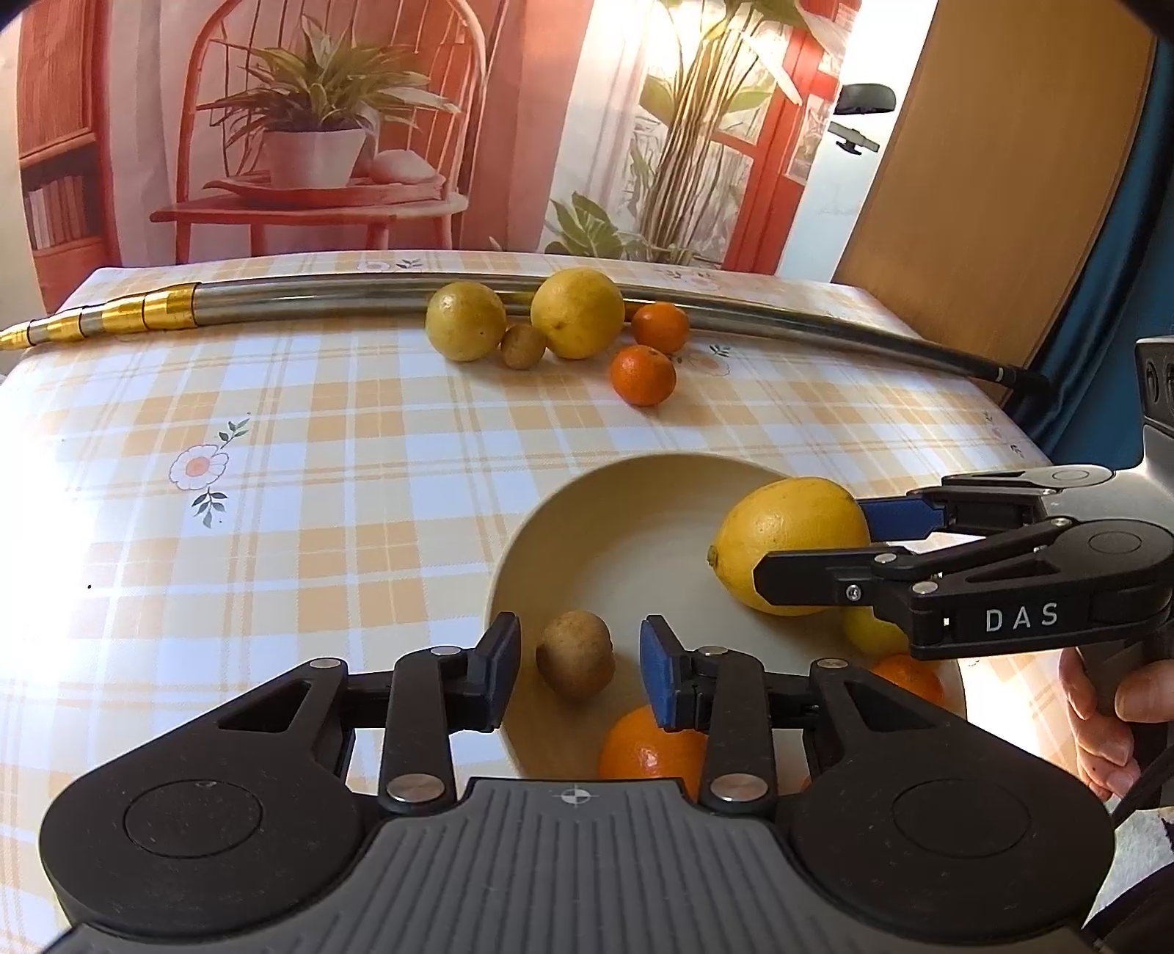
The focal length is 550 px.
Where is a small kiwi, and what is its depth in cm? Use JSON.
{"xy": [523, 347], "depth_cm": 30.2}
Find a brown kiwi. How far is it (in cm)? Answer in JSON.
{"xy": [577, 654], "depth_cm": 16.2}
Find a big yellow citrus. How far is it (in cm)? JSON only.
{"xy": [578, 312], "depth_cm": 29.8}
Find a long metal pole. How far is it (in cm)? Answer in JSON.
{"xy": [294, 298], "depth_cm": 29.9}
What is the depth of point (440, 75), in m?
0.521
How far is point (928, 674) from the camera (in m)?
0.175
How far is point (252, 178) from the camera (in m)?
0.548
